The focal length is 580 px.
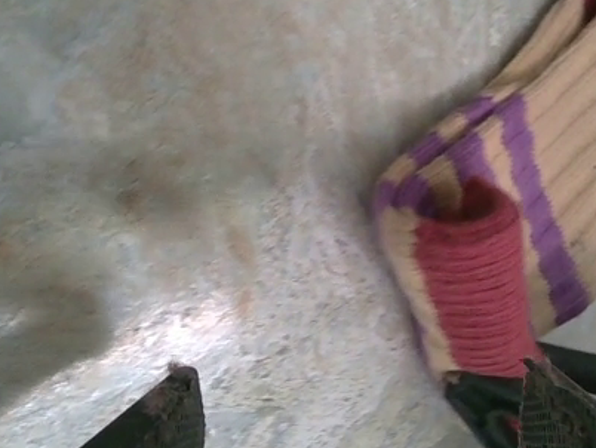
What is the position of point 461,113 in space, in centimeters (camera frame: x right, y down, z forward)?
(4.3, -2.9, 14.7)

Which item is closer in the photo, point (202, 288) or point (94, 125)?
point (94, 125)

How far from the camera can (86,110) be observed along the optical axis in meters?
0.10

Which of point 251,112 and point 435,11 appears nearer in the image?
point 251,112

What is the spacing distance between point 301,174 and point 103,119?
4.4 centimetres

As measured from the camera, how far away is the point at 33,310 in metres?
0.10

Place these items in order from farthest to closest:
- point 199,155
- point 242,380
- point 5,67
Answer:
point 242,380 → point 199,155 → point 5,67

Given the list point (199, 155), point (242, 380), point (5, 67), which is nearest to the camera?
point (5, 67)

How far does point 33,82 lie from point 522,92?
0.12 meters

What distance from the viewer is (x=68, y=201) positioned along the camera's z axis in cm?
10.0

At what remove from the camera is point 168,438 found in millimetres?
82

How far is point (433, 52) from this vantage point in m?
0.14

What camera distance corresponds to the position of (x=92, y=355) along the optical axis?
0.358 feet

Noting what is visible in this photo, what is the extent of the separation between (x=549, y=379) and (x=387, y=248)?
6.1 centimetres

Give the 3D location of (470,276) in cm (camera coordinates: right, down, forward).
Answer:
(4.0, 1.2, 13.1)

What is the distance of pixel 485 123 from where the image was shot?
0.482 feet

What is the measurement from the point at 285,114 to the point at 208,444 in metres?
0.07

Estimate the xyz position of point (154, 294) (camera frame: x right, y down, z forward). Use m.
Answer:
(-0.027, 0.013, 0.113)

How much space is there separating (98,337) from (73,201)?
0.03 m

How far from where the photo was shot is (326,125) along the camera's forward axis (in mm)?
128

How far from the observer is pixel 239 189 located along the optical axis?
0.12 meters

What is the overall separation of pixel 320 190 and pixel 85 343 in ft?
0.19

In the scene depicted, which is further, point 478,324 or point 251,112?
point 478,324
